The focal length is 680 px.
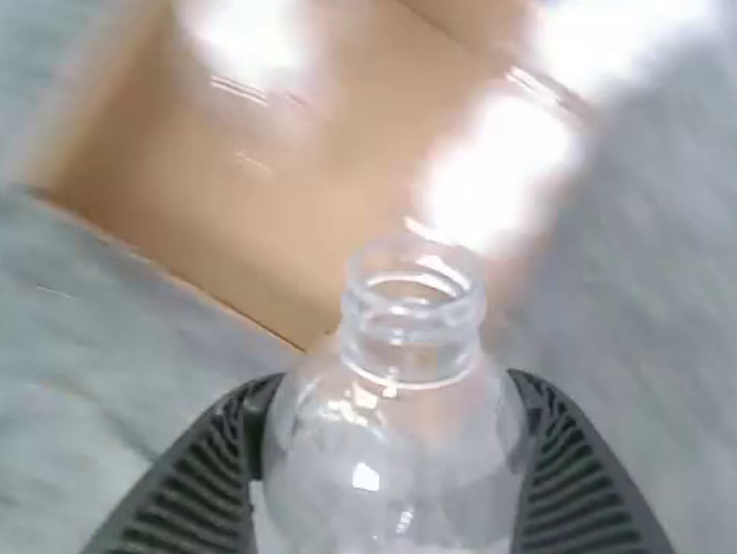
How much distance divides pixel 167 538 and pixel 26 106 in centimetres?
24.8

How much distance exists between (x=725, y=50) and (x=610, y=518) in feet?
0.97

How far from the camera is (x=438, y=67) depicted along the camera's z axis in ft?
0.99

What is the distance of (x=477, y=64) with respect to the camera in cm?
30.5

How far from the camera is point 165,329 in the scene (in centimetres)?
27.8

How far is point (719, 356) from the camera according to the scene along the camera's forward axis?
11.62 inches

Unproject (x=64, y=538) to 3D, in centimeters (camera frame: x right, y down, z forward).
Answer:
(-11.3, 9.8, 26.5)

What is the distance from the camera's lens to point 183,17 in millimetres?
294

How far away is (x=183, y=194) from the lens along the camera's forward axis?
0.945ft

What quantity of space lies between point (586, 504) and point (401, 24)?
0.26 metres

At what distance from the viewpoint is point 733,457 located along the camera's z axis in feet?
0.95

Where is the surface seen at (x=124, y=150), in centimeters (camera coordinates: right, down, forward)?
(-9.8, -5.1, 28.8)

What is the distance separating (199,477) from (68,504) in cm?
19.4

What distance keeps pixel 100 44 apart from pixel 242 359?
14.3 cm

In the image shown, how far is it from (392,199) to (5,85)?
162mm

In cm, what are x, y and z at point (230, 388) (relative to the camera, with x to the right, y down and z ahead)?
(-5.4, 4.4, 27.7)

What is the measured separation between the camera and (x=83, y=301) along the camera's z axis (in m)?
0.28

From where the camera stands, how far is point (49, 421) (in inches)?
10.66
